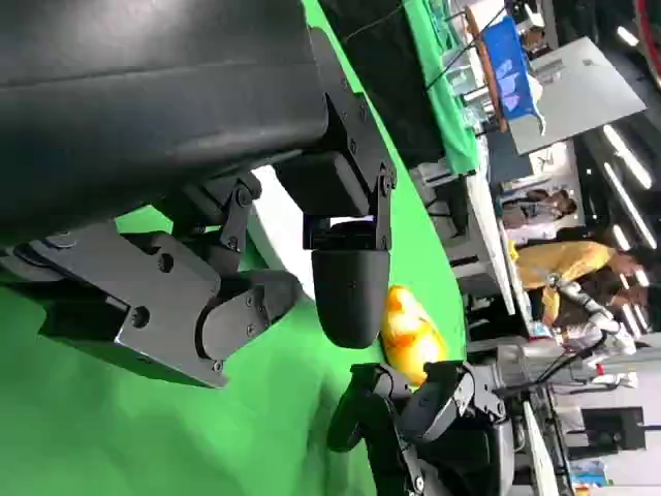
In three-dimensional space, how far apart are the spot at pixel (266, 378) and the spot at pixel (24, 455)?
[A] 7.4 cm
[B] 12.9 cm
=> [B] 12.9 cm
In three-dimensional space, how far apart are the spot at pixel (93, 475) and the spot at pixel (554, 328)?
[A] 307.0 cm
[B] 180.6 cm
=> [A] 307.0 cm
In three-dimensional space, how far apart are the spot at pixel (227, 400) and the spot at pixel (415, 331)?
[A] 16.0 cm
[B] 23.1 cm
[C] 33.4 cm
=> [B] 23.1 cm
Does the spot at pixel (266, 378) appear closer to the camera than the spot at pixel (227, 400) in this picture?
[A] Yes
[B] No
=> [B] No
The spot at pixel (415, 331) vs the spot at pixel (423, 150): is the first one nearer the camera?
[A] No
[B] Yes
=> [B] Yes
how far away is the spot at pixel (93, 475) from the camera in this shot
[A] 14.4 cm
[B] 6.6 cm
[C] 1.4 cm
[D] 3.0 cm
=> [A] 14.4 cm
